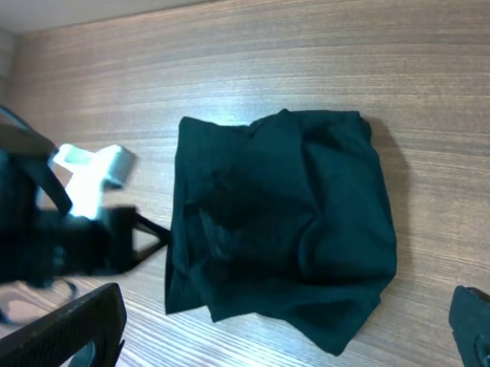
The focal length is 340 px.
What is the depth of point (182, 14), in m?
0.599
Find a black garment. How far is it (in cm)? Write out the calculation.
Location: (282, 247)
Edge pixels: (276, 318), (295, 112)
Span in pixels = sqrt((295 - 276)**2 + (318 - 112)**2) = 207 px
Physical span ~ 23.6 cm
Depth = focal length * physical span / span in pixels = 340 * 23.6 / 207 = 38.8 cm
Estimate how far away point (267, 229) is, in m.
0.411
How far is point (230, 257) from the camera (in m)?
0.424
